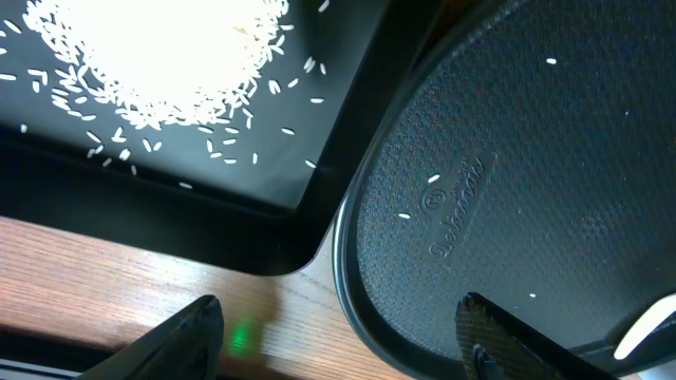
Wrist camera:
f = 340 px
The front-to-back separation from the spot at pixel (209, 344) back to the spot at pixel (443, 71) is 8 cm.
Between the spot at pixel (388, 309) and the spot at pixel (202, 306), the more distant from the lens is the spot at pixel (388, 309).
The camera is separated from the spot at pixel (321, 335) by 28 cm.
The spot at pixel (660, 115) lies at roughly 19 cm from the camera.
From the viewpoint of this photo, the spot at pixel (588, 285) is 27 cm away.
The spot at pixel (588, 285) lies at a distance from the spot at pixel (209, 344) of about 29 cm.
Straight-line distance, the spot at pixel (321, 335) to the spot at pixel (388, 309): 6 cm.
